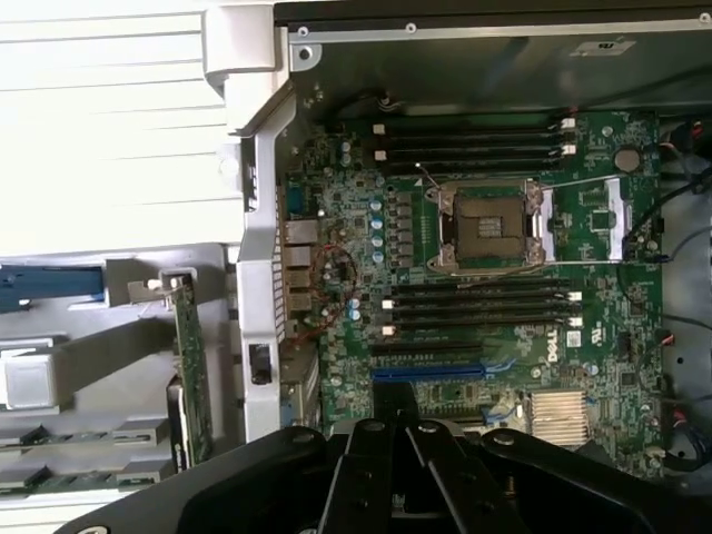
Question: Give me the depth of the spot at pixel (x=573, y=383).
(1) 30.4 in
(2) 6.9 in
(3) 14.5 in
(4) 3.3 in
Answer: 3

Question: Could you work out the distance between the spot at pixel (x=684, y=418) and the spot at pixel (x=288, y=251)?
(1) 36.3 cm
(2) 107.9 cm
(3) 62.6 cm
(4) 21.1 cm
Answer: 1

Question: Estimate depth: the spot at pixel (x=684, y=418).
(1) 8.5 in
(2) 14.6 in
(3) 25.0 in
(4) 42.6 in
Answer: 2

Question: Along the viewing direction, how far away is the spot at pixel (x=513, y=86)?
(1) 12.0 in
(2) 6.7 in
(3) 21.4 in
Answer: 1

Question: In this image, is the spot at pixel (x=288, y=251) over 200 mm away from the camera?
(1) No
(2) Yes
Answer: 2

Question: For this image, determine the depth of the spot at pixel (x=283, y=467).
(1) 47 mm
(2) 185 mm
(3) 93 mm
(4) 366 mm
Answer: 3

